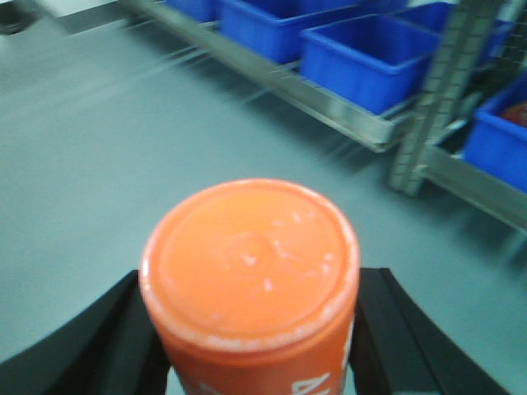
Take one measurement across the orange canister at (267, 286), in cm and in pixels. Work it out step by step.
Physical size ≈ 5.0 cm
Edge pixels: (140, 286), (358, 286)
Apparent size = 358 - 140 = 218 px
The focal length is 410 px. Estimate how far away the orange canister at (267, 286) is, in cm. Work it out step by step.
Depth = focal length × physical size / apparent size = 410 × 5.0 / 218 = 9.4 cm
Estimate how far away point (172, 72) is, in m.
2.143
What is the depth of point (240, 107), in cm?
190.5
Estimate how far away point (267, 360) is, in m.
0.082
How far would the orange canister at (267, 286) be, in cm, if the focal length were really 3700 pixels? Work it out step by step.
Depth = focal length × physical size / apparent size = 3700 × 5.0 / 218 = 84.9 cm
